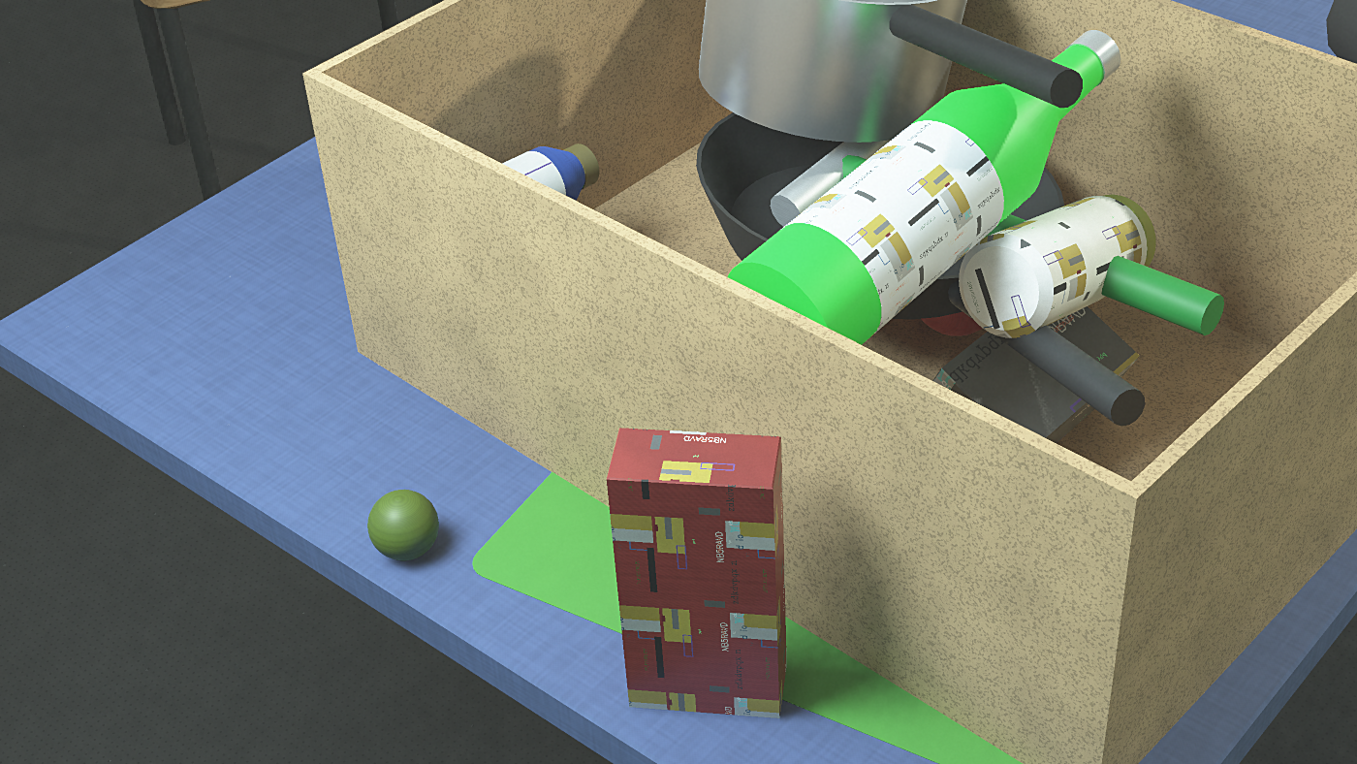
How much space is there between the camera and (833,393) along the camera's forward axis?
99.7 centimetres

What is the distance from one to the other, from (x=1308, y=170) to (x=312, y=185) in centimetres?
73.8

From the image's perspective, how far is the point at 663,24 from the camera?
56.51 inches

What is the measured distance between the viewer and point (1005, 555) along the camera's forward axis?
96.5 cm

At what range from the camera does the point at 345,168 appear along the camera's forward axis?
4.043 ft

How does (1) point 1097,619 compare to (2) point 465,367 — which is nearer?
(1) point 1097,619

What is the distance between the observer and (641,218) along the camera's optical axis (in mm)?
1451

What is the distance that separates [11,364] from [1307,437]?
2.886 ft

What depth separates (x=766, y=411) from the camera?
1.05 m

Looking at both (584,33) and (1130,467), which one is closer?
(1130,467)

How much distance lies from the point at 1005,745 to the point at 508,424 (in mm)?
388

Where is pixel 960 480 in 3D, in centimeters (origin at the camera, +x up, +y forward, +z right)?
(-4.8, 96.0, 13.8)

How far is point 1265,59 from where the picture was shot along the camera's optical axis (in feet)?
3.90

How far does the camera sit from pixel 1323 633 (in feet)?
3.63

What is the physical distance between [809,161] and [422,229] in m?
0.30

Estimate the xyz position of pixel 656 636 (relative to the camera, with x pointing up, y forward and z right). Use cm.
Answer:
(-13.6, 104.7, -1.2)

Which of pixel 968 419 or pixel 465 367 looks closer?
pixel 968 419

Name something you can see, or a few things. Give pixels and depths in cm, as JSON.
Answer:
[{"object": "box", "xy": [700, 569], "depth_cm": 101.0}, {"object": "bottle", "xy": [917, 203], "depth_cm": 105.7}]
